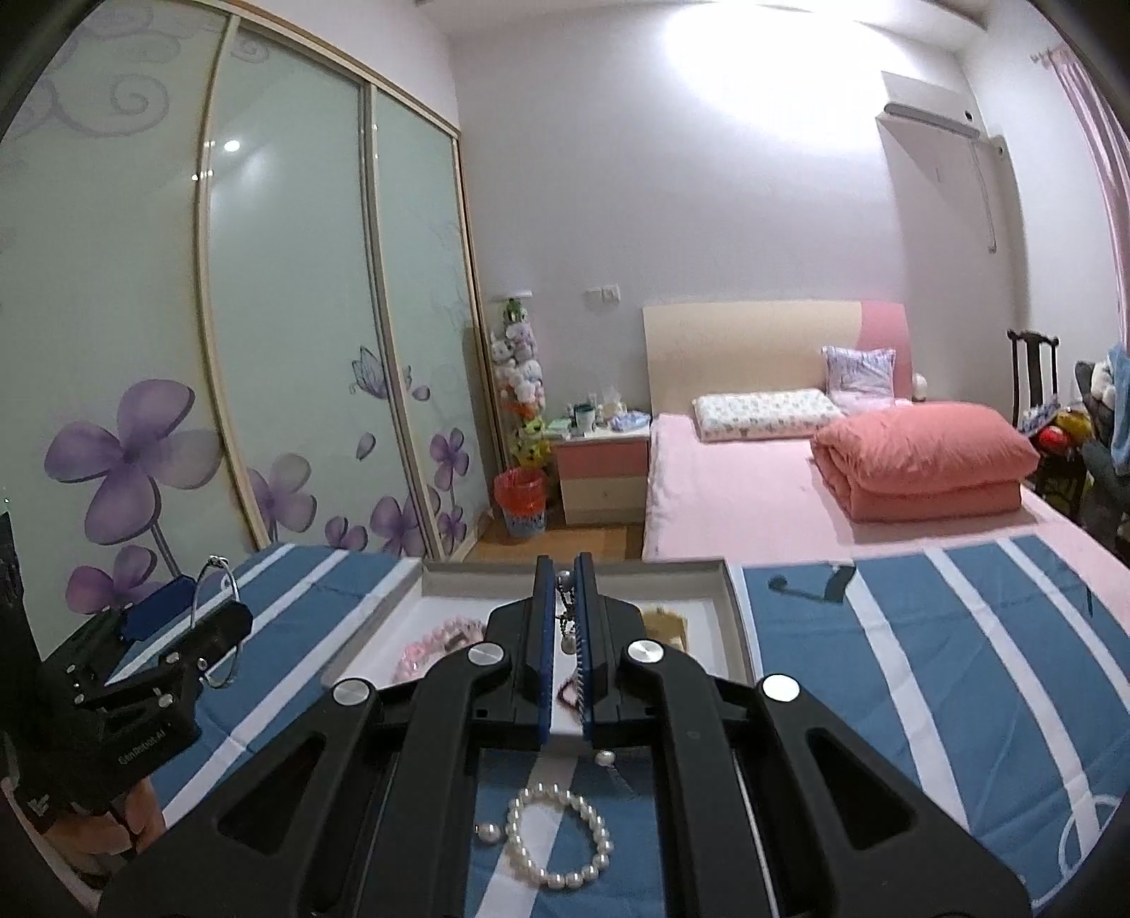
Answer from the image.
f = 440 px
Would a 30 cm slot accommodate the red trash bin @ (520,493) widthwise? yes
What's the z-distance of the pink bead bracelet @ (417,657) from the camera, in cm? approximately 34.4 cm
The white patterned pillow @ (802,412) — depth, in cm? approximately 164.7 cm
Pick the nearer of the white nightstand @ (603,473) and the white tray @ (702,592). the white tray
